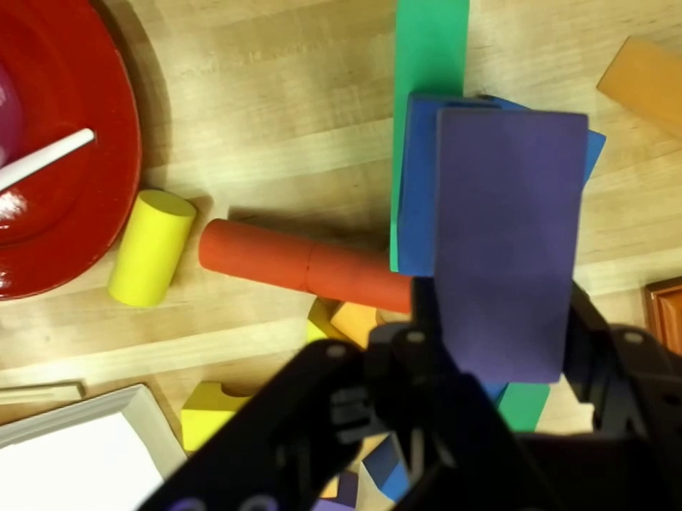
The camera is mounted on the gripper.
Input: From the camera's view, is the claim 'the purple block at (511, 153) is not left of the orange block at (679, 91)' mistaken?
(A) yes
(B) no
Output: (A)
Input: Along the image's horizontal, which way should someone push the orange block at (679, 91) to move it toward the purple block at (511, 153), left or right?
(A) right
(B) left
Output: (B)
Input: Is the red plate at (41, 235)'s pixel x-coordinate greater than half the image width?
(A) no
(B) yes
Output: (A)
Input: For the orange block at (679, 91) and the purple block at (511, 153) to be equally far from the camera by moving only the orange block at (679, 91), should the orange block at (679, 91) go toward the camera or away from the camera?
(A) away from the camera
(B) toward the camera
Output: (B)
